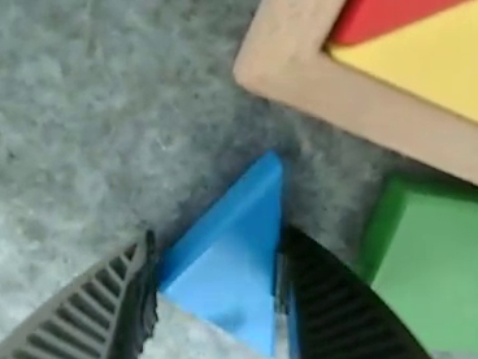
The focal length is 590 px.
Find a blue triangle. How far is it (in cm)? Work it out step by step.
Pixel: (230, 262)
Edge pixels: (167, 249), (276, 254)
Apparent span = sqrt((276 - 167)^2 + (254 - 249)^2) = 109 px
Actual span ≈ 2.2 cm
Distance from the camera = focal length * actual span / apparent span = 590 * 2.2 / 109 = 11.9 cm
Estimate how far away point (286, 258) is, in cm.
11.1
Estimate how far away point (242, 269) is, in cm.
11.3
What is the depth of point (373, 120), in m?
0.098
